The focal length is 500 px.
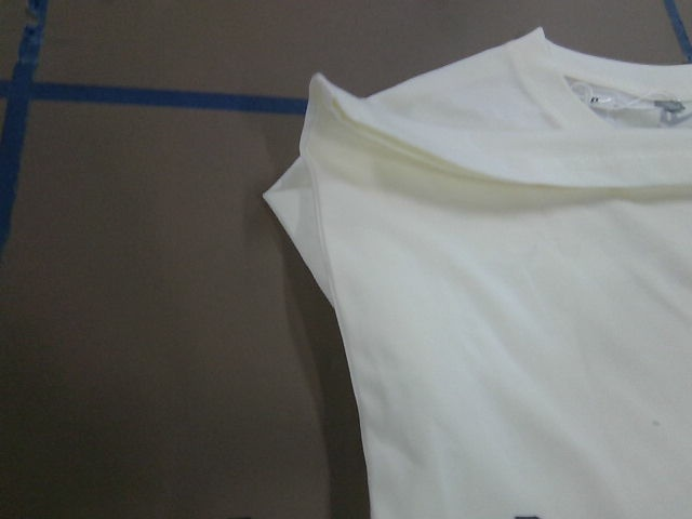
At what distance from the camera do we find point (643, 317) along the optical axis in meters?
0.259

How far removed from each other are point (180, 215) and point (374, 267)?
92mm

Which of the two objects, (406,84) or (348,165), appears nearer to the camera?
(348,165)

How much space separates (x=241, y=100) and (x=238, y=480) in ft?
0.584

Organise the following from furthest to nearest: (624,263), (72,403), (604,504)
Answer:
(624,263), (604,504), (72,403)

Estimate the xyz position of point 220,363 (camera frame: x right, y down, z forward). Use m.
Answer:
(-0.053, 0.043, 0.212)

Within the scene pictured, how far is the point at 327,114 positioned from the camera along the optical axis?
0.246m

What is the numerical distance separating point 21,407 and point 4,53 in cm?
16.6

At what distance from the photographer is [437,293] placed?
235 mm

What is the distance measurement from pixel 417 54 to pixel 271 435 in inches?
8.59

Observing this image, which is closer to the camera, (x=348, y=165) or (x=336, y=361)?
(x=336, y=361)

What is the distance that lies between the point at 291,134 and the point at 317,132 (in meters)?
0.016

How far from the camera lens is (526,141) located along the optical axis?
27.4cm

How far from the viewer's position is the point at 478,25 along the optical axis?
0.996 ft

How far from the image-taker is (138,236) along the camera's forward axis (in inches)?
8.75

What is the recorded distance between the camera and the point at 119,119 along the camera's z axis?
0.238m

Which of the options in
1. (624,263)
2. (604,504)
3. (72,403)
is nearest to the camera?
(72,403)

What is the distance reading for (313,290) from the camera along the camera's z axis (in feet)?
0.756

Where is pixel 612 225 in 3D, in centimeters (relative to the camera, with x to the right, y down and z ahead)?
(14.4, -2.0, 27.2)

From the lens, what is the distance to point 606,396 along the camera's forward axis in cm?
23.7

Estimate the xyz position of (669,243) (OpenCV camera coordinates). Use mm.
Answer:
(180, -10, 279)

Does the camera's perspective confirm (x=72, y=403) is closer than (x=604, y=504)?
Yes

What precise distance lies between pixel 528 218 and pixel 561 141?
0.183 ft
